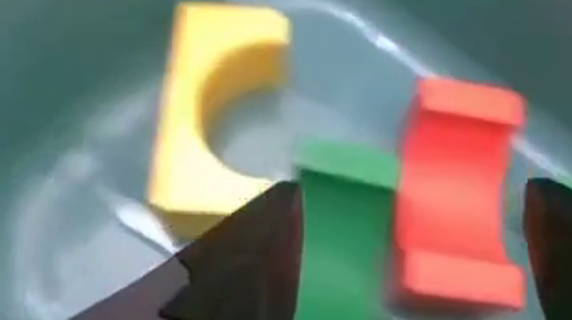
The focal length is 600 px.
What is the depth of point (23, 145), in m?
0.168
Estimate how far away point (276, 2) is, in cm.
20.9
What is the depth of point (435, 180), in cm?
16.7
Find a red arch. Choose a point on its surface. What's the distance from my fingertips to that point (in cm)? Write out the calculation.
Where the fingertips would meet: at (412, 207), depth: about 10.9 cm
Red arch: at (460, 219), depth: about 16.3 cm
Forward = object depth - fingertip depth = 16.3 - 10.9 = 5.4 cm
Right of the fingertips: about 1.8 cm
Down from the fingertips: about 1.3 cm
Distance = sqrt(forward^2 + right^2 + down^2) = sqrt(5.4^2 + 1.8^2 + 1.3^2) = 5.8 cm
